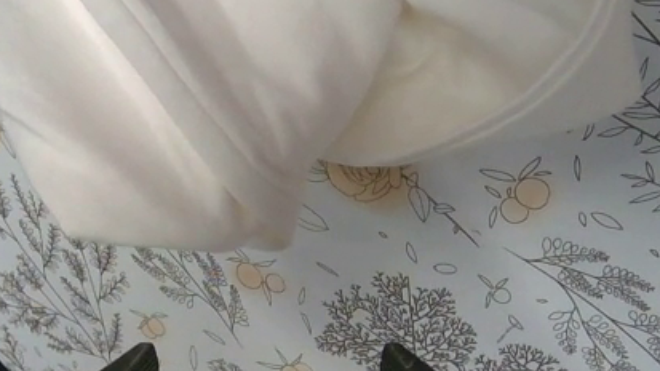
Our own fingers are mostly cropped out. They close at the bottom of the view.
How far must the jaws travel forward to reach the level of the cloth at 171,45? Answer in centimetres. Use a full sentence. The axial distance from the jaws to the cloth at 171,45 is 3 cm.
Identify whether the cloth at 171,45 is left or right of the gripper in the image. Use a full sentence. The cloth at 171,45 lies to the gripper's left.
